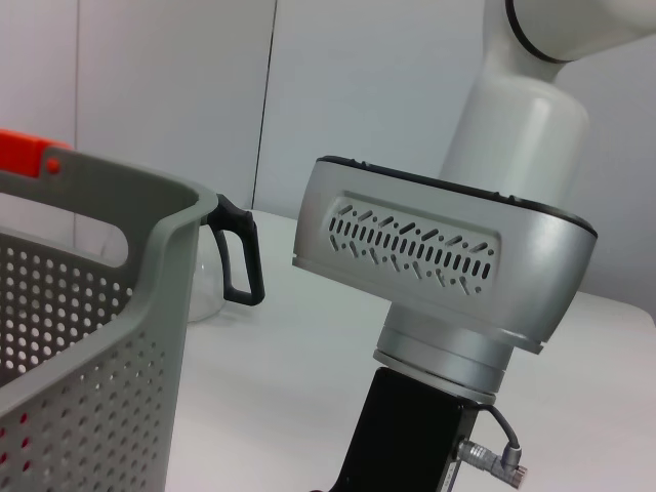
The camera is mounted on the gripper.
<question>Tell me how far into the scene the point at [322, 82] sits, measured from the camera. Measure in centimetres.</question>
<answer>91.2</answer>
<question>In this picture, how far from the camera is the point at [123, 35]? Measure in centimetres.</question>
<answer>61.5</answer>
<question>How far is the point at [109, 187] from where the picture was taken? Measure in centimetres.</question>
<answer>36.4</answer>
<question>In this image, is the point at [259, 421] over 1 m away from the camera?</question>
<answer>no</answer>
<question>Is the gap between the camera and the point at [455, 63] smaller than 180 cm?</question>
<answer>yes</answer>
